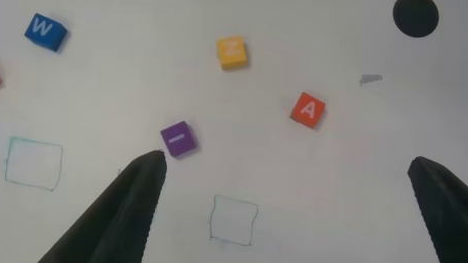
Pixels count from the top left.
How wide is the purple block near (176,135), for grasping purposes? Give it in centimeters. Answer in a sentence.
The breadth of the purple block near (176,135) is about 2.9 centimeters.
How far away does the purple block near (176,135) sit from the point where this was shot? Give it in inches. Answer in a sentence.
The distance between the lens and the purple block near (176,135) is 14.2 inches.
